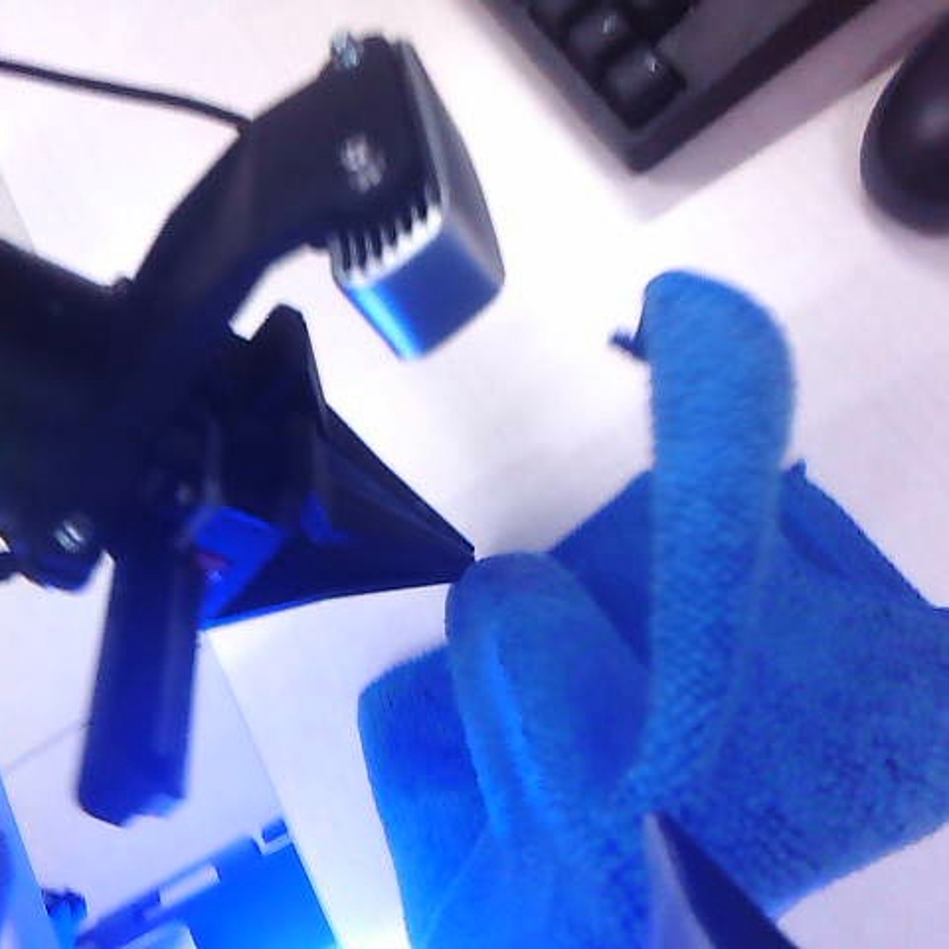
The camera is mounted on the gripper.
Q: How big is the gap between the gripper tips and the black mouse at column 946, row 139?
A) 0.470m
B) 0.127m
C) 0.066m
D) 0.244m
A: D
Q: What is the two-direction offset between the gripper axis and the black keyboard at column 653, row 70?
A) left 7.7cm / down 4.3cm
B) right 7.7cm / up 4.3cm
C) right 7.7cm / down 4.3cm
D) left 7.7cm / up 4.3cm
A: B
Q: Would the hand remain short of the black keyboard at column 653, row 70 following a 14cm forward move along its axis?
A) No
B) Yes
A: B
